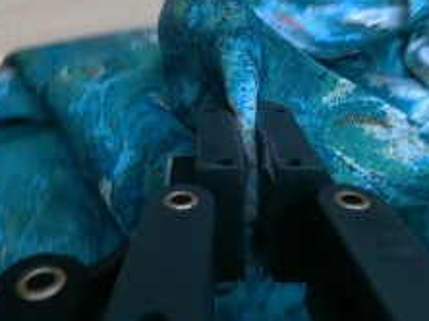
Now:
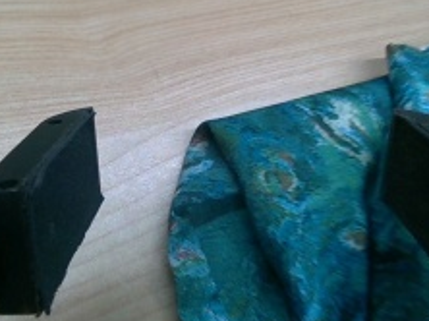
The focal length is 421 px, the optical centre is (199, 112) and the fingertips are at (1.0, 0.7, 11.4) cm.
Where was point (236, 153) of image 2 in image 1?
[38, 65]
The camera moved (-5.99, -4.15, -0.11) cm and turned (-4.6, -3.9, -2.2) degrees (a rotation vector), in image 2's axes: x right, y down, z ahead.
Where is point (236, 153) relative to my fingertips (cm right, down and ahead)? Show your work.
Same point in image 1: (38, 65)
Lens distortion: small
Corrected for the turn = (38, 65) rotated by (4.6, 3.9, 2.2) degrees = (71, 26)
Shift in x = 71 − 236 = -165 px
Pixels from centre = 71 − 199 = -128 px
Depth = (focal length × move right − pixels from centre × move ahead) / shift = (421 × (-5.99) − (-128) × (-0.11)) / (-165) = (-2521.79 − 14.08) / (-165) = -2535.87 / (-165) = 15.4 cm
Right of the camera = (x − centre x) × depth / focal length = (236 − 199) × 15.4 / 421 = 1.4 cm
Down from the camera = (y − centre y) × depth / focal length = (153 − 112) × 15.4 / 421 = 1.5 cm
Offset = (right, down, depth) − fingertips = (1.4, 1.5, 15.4) − (1.0, 0.7, 11.4) = (0.4, 0.8, 4.0) cm
If I closed now, would that point be between the fingertips? no
